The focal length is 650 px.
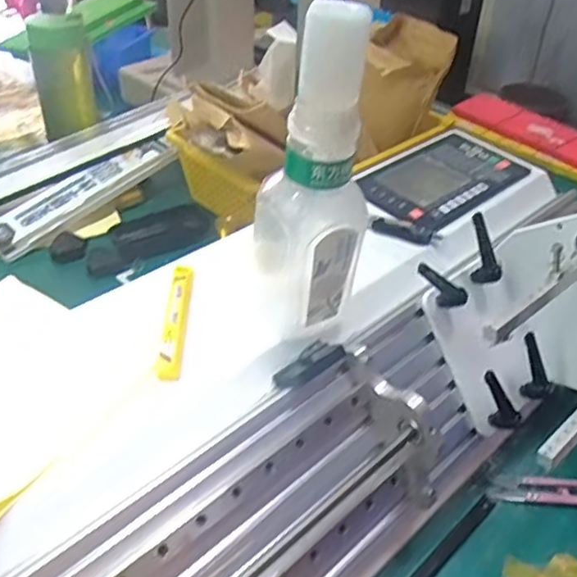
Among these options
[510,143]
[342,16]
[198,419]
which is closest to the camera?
[342,16]

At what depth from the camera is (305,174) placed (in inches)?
14.34

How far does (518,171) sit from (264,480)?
0.39 metres

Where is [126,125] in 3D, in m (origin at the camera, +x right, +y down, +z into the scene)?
(-0.203, -0.204, 0.807)

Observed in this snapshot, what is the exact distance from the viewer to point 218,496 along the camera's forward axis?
366 millimetres

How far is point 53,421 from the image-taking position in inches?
14.78

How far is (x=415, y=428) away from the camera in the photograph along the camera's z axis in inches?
16.06

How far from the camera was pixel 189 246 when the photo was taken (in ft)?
2.37

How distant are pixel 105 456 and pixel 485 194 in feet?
1.30

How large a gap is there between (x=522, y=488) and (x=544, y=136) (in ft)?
1.92

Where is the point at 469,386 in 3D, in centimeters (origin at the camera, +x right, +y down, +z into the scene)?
(13.5, 7.3, 48.9)

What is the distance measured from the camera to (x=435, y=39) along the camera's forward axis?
709mm

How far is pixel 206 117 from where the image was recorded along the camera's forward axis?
0.69 m

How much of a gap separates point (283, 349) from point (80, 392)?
12.9 centimetres

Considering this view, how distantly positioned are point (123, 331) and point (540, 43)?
212.3cm

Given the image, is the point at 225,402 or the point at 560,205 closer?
the point at 225,402

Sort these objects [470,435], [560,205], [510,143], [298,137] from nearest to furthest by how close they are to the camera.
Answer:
[298,137]
[470,435]
[560,205]
[510,143]

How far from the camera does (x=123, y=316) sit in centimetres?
42.9

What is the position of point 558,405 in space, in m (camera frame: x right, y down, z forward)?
(0.220, 0.095, 0.532)

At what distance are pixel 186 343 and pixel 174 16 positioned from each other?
0.63 metres

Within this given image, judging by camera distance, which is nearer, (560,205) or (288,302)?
(288,302)

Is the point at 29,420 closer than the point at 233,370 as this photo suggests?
Yes

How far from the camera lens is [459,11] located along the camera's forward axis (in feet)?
6.19
